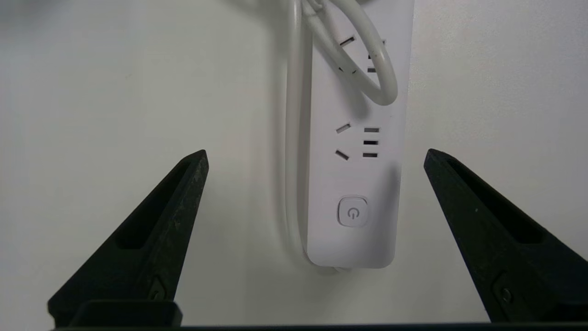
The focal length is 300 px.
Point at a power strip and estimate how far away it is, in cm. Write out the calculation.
Pixel: (356, 127)
Opposite edges: (310, 128), (403, 135)
Apparent size = sqrt((403 - 310)^2 + (135 - 128)^2) = 93 px
True size: about 4.8 cm
Depth = focal length * true size / apparent size = 300 * 4.8 / 93 = 15.5 cm
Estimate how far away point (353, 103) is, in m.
0.15
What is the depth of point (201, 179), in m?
0.12
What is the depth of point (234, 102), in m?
0.19
